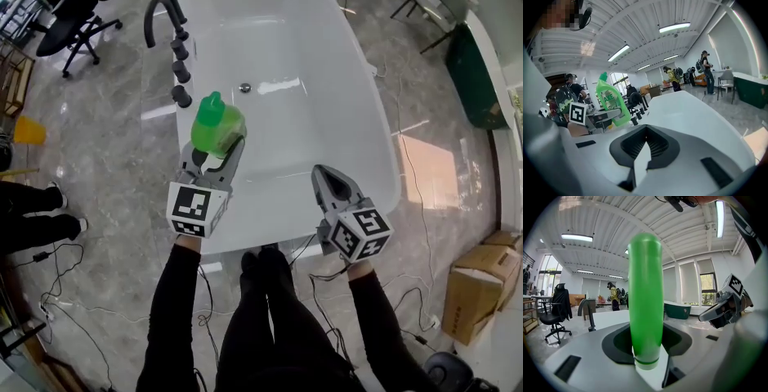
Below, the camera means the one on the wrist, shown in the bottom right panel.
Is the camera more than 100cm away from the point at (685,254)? Yes
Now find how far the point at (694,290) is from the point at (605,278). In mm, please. 6159mm
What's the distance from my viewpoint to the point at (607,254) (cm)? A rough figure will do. 206cm
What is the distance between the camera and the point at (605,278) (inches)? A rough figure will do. 170in
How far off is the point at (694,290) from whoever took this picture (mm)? 2159mm
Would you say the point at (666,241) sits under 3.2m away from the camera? Yes
